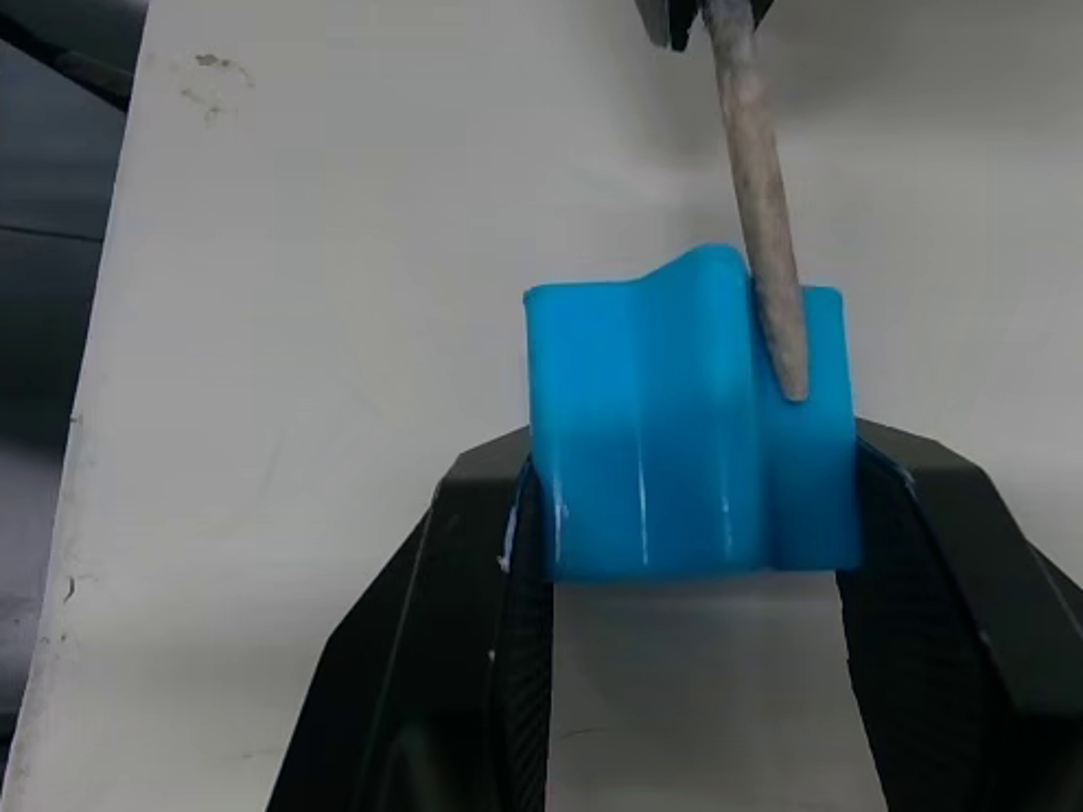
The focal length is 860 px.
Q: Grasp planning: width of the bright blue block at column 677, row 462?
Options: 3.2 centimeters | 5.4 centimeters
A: 3.2 centimeters
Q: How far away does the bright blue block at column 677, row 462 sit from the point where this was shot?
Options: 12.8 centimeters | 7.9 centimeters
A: 7.9 centimeters
